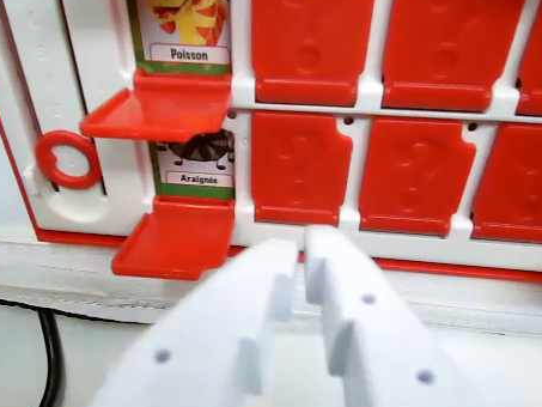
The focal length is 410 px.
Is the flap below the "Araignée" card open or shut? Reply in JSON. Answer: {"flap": "open"}
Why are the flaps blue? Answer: The flaps are actually red, not blue.
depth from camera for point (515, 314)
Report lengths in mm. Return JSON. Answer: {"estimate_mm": 137}
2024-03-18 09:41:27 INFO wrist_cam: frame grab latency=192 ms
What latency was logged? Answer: The logged latency was 192 ms.
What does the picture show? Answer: A white gripper reaches towards a red and white game board with rows of red flaps, two of them open to reveal picture cards.
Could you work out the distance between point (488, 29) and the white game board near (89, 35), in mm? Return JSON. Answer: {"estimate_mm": 94}
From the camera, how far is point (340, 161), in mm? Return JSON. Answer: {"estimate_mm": 115}
